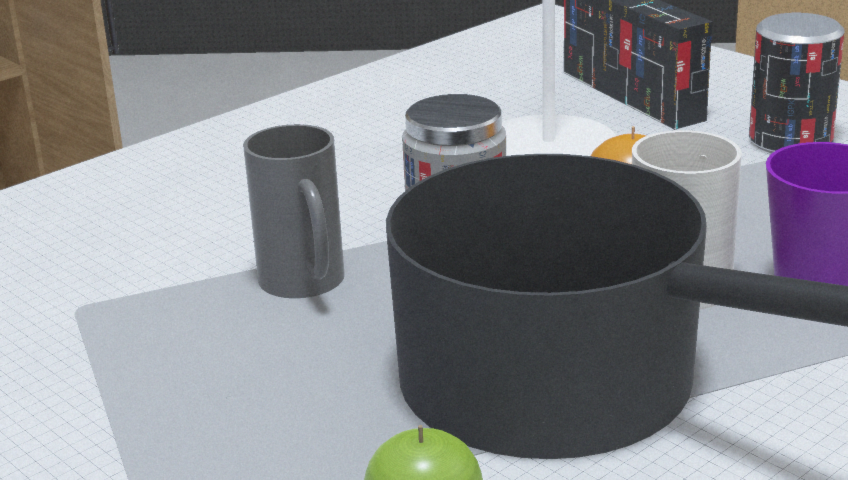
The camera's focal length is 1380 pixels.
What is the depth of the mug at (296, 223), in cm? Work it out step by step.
Real size ≈ 12.9 cm
Endpoints: (286, 125), (305, 297)
Size in pixels = √((305 − 286)² + (297 − 125)²) = 173 px
Depth = focal length × real size / size in pixels = 1380 × 12.9 / 173 = 102.9 cm
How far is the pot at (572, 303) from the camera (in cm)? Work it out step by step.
Real size ≈ 26.1 cm
Endpoints: (394, 319), (817, 282)
Size in pixels = √((817 − 394)² + (319 − 282)²) = 425 px
Depth = focal length × real size / size in pixels = 1380 × 26.1 / 425 = 84.7 cm
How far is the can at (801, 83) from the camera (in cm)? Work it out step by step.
Real size ≈ 7.2 cm
Endpoints: (753, 80), (838, 86)
Size in pixels = √((838 − 753)² + (86 − 80)²) = 85 px
Depth = focal length × real size / size in pixels = 1380 × 7.2 / 85 = 116.9 cm
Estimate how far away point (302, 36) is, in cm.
417.5
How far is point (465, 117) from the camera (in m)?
1.063
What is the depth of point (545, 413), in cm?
81.4
